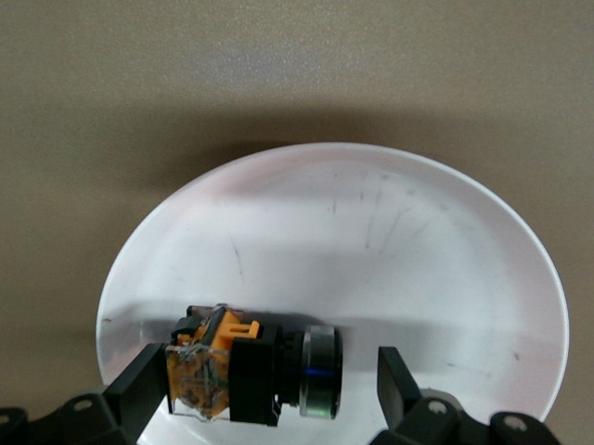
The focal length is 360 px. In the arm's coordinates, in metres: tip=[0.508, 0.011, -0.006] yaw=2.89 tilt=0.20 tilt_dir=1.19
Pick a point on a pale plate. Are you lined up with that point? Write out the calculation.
Pale plate: at (374, 241)
Where the gripper would land: (275, 354)
Gap right in the image: about 0.041 m
Gap up in the image: about 0.056 m
Image right, in the arm's axes = (cos(yaw), sin(yaw)) = (cos(2.89), sin(2.89)) = (-0.969, 0.249)
Image up, in the arm's axes = (-sin(yaw), cos(yaw)) = (-0.249, -0.969)
Move = gap right * image right + gap up * image up = 0.041 * (-0.969, 0.249) + 0.056 * (-0.249, -0.969) = (-0.054, -0.044) m
Target = tip + move = (0.508, 0.011) + (-0.054, -0.044) = (0.454, -0.033) m
Distance to move = sqrt((-0.054)^2 + (-0.044)^2) = 0.070 m
Lined up (within 0.02 m)? 0.070 >= 0.02, so no
